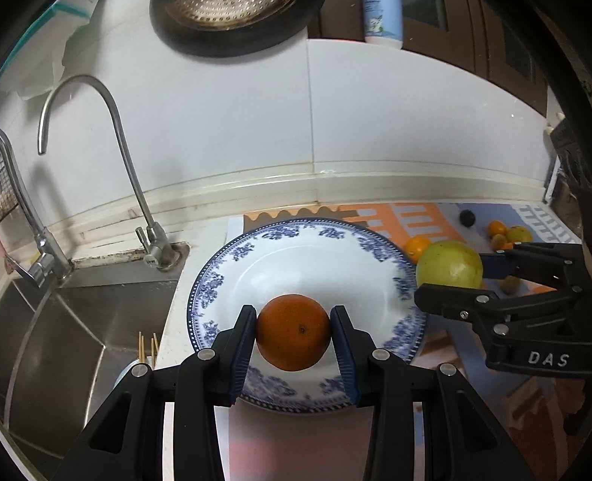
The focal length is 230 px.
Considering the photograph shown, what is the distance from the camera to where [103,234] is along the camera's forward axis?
1.067ft

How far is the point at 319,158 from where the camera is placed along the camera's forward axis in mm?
321

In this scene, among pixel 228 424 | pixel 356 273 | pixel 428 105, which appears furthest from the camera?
pixel 428 105

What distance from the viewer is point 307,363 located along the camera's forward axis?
10.0 cm

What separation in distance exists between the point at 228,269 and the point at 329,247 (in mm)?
111

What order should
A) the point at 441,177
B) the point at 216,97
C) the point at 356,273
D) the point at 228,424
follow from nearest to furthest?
the point at 228,424 → the point at 356,273 → the point at 216,97 → the point at 441,177

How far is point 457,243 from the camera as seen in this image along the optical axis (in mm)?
127

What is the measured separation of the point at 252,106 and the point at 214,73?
7.3 cm

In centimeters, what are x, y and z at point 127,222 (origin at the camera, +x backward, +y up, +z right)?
(-32.2, 3.5, -29.2)

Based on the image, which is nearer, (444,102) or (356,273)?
(356,273)

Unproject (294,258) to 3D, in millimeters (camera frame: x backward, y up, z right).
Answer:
(-245, -19, -2)

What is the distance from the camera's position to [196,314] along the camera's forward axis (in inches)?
7.13

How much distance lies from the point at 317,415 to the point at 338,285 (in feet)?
0.391

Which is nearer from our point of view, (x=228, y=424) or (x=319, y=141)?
(x=228, y=424)

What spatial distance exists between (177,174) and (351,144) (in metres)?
0.262

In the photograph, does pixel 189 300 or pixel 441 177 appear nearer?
pixel 189 300

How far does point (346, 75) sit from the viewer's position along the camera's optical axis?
0.811 feet

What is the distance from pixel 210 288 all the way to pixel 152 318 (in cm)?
8.5

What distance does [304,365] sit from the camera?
0.100 metres

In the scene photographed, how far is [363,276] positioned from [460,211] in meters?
0.247

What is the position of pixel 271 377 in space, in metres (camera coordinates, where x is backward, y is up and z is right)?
(-0.139, -0.094, -0.017)

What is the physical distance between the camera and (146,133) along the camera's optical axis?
259 mm

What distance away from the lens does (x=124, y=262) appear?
11.37 inches
